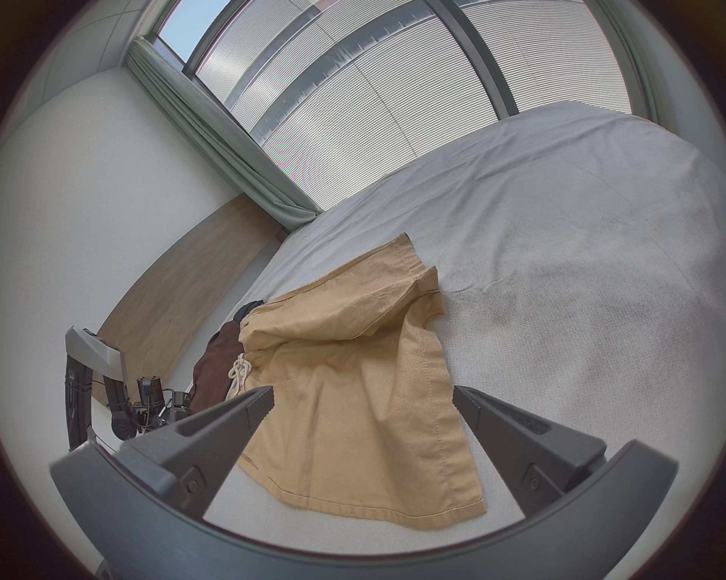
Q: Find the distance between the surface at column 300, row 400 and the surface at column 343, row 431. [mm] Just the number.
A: 88
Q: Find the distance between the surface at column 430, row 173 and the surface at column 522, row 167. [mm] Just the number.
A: 324
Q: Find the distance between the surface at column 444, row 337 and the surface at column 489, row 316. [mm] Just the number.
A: 51
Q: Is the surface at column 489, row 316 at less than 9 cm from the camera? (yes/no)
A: no
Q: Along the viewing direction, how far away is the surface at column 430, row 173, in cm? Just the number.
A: 57.2
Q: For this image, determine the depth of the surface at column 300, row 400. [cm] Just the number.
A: 24.2
